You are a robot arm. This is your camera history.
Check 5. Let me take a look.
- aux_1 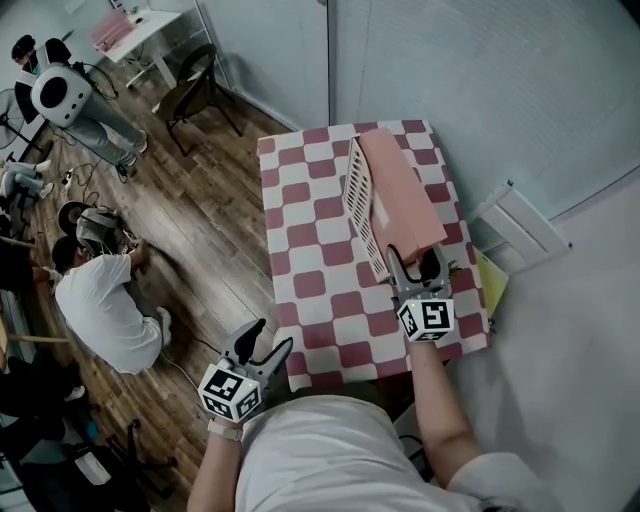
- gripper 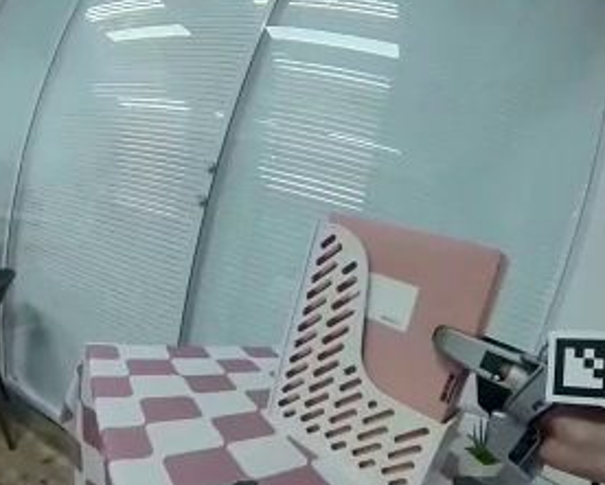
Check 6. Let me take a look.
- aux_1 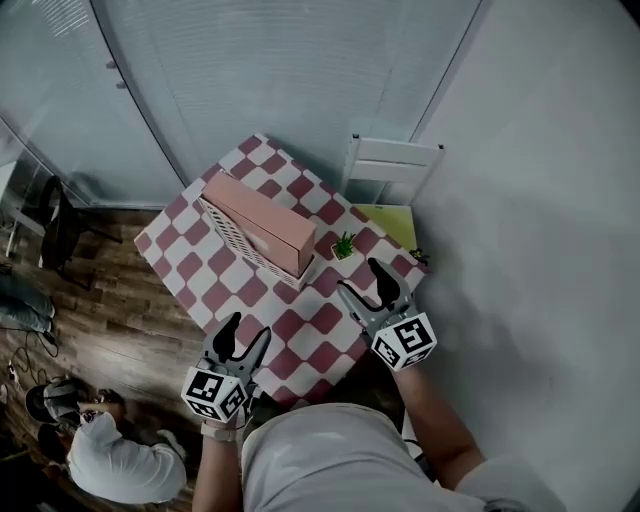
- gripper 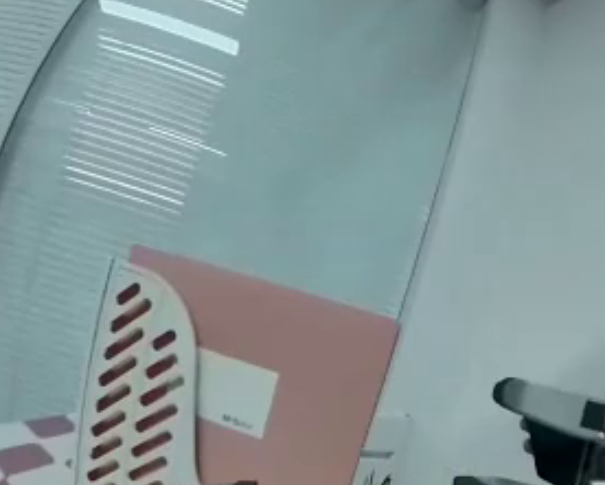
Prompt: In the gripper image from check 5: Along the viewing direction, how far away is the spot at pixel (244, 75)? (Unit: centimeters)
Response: 109.8

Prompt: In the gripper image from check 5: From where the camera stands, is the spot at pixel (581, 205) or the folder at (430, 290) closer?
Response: folder at (430, 290)

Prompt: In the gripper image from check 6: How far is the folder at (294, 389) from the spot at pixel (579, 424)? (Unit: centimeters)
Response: 20.9

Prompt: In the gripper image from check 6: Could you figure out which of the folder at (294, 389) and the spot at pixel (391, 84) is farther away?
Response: spot at pixel (391, 84)

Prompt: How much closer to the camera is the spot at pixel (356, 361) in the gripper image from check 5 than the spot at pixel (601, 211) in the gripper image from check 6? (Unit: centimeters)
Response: 24.8

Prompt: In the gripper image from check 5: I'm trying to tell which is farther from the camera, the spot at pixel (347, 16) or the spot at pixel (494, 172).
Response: spot at pixel (347, 16)

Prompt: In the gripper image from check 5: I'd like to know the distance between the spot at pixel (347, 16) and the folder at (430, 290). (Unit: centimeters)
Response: 104.3

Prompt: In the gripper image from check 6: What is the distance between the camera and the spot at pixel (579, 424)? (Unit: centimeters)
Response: 15.1

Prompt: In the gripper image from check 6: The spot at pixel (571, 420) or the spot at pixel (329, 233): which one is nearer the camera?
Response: spot at pixel (571, 420)

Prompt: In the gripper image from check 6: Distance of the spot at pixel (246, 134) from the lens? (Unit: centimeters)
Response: 83.4

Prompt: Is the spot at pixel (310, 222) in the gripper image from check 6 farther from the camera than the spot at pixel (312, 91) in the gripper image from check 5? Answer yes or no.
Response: no

